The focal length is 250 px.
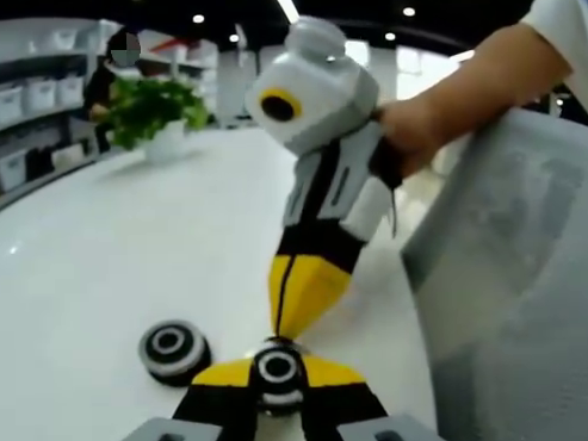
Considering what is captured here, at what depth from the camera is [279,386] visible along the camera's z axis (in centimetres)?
10.5

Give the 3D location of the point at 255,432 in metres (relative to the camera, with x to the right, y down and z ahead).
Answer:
(-0.017, 0.106, 0.094)

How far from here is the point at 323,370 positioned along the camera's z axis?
0.302 feet

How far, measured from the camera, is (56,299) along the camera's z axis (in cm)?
15.8

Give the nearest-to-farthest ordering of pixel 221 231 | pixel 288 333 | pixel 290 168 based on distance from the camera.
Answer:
pixel 288 333, pixel 221 231, pixel 290 168

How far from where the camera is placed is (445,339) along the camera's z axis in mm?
170

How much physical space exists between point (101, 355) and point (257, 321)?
11.9 centimetres

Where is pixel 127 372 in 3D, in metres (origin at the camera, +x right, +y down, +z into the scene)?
(-0.105, 0.095, 0.114)

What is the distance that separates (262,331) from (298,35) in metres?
0.193

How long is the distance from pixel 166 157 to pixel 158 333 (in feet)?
2.316

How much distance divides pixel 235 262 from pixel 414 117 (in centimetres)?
20.2

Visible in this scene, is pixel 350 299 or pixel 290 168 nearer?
pixel 350 299

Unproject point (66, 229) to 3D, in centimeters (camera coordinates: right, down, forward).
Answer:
(-37.8, 0.5, 29.8)

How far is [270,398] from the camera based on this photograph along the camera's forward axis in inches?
3.95

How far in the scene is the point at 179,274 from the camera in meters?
0.213

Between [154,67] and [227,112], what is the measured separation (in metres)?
2.115

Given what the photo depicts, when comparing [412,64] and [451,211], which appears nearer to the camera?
[451,211]

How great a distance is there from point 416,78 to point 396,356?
5487 millimetres

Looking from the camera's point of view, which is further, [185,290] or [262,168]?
[262,168]

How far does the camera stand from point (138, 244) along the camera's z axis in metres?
0.260

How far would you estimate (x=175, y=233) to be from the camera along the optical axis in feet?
0.945

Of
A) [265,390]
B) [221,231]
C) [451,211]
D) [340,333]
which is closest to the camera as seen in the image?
[265,390]

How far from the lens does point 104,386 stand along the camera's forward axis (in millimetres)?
99
